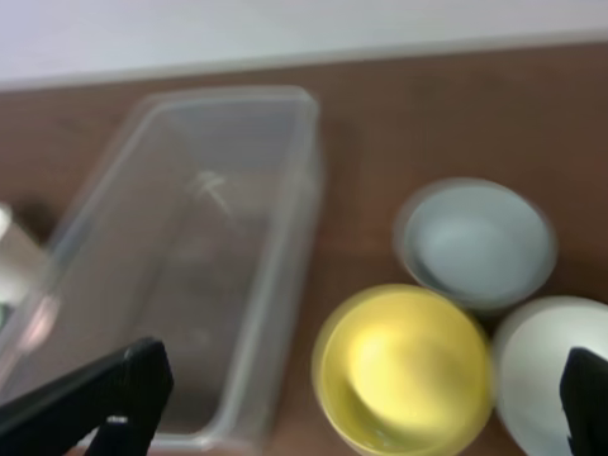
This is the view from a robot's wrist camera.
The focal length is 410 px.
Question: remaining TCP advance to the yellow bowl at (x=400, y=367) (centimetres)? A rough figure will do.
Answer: 18cm.

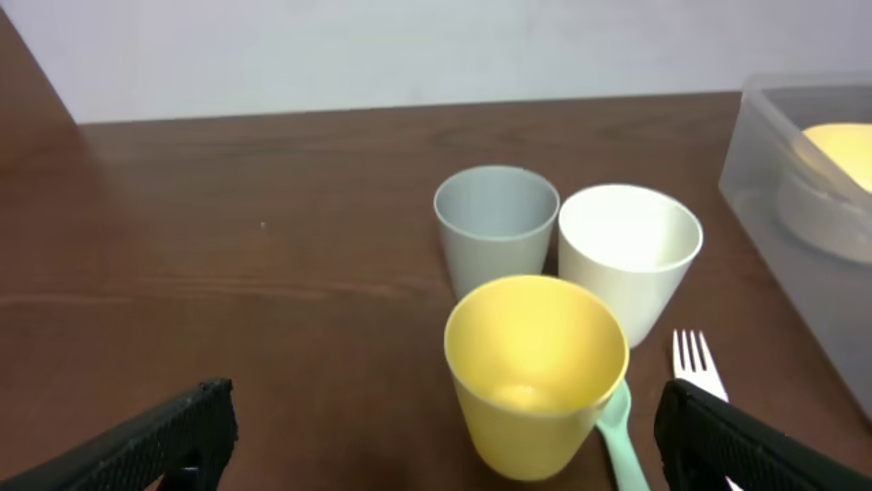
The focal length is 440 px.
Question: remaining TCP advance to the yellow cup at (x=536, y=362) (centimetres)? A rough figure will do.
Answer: 12cm.

